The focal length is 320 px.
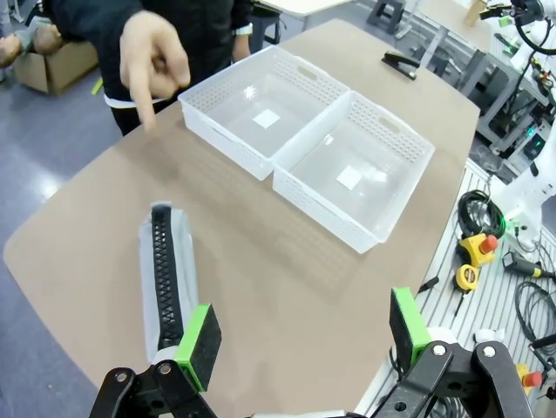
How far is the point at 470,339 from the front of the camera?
607mm

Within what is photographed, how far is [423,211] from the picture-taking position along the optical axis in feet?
1.96

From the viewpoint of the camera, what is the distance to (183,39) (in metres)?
0.59

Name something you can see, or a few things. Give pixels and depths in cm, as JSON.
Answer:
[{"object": "grey pouch", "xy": [165, 293], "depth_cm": 33.9}, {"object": "stapler", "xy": [401, 64], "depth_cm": 87.8}, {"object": "table", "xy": [261, 288], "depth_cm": 45.8}]

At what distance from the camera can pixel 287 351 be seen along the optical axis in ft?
1.36

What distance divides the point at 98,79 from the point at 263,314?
7.274 ft

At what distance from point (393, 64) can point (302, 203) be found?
645 mm

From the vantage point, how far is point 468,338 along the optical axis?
1.997 ft

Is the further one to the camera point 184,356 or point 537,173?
point 537,173

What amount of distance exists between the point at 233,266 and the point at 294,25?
269.2 centimetres

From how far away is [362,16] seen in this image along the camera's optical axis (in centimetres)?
296.2

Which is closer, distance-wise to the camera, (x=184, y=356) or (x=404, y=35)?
(x=184, y=356)

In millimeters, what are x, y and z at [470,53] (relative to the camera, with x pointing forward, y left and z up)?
(2916, -2253, 1836)

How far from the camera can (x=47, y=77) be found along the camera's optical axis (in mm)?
1649

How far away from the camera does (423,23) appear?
2963mm

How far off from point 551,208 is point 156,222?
314.6 cm

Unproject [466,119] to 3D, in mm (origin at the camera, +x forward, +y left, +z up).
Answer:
(825, -578, 278)

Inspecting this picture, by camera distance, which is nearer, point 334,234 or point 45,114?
point 334,234
